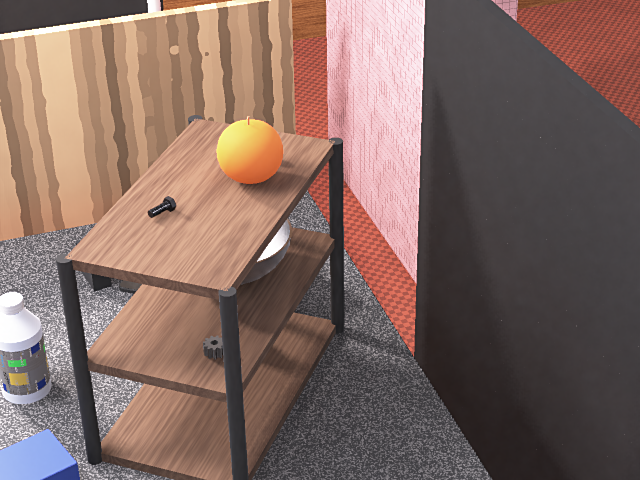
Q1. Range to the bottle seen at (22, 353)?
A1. approximately 5.3 feet

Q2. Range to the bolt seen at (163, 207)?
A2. approximately 4.8 feet

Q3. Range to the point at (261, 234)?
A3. approximately 4.7 feet

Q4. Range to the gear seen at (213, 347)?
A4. approximately 4.8 feet

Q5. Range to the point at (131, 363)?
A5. approximately 4.8 feet

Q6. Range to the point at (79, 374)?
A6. approximately 4.8 feet

